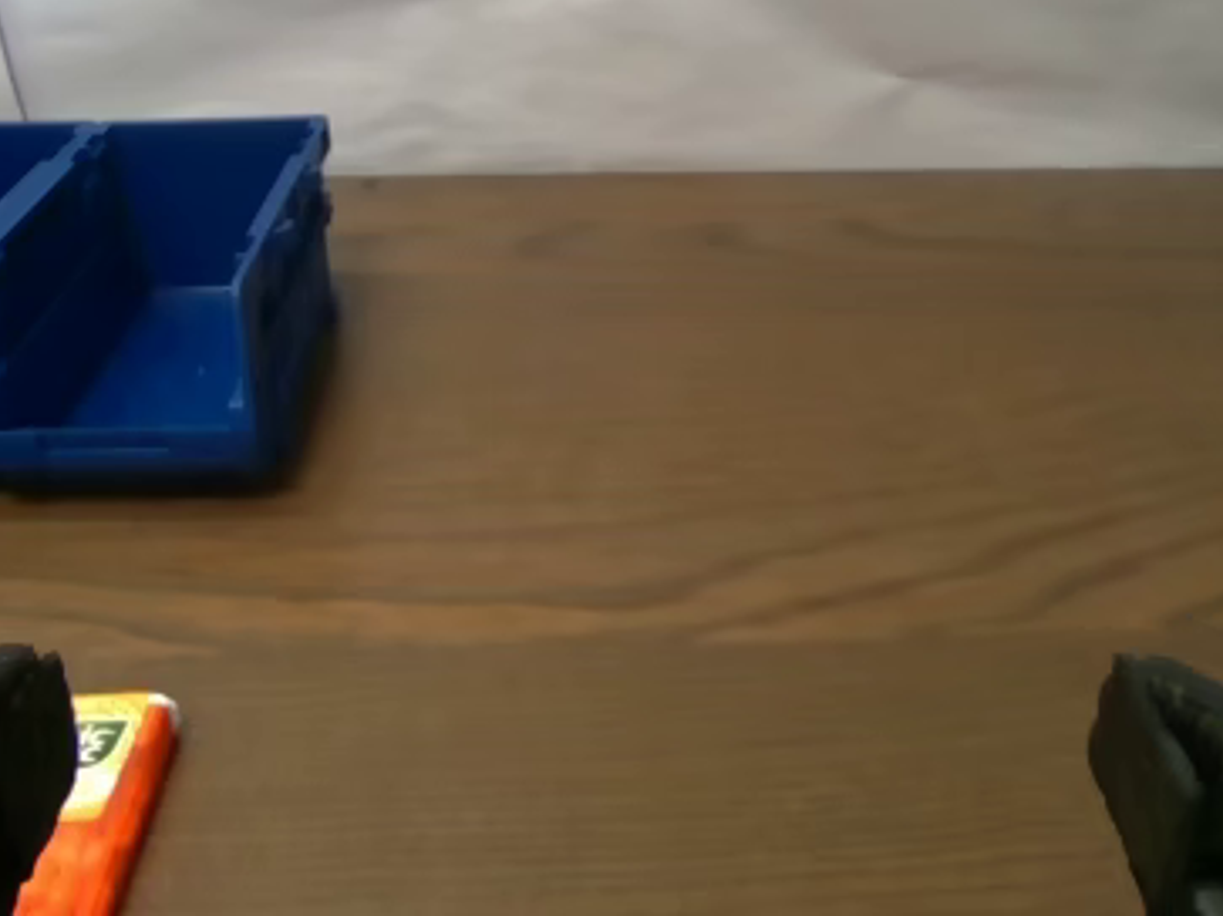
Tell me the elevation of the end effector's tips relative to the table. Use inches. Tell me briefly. The tips are 6.6 in up.
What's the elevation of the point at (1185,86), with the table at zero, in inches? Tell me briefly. Its height is 2.1 in.
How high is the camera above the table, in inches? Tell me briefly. It's 9.7 in up.
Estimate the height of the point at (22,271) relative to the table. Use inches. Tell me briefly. Its height is 2.5 in.
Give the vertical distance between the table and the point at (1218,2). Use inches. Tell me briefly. Its height is 3.8 in.
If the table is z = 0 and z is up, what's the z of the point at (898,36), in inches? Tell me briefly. It's 3.1 in up.
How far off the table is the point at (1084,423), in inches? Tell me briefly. Its height is 0.0 in.
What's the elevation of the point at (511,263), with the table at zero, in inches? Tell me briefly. It's 0.0 in up.
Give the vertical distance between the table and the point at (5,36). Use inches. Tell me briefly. Its height is 3.2 in.
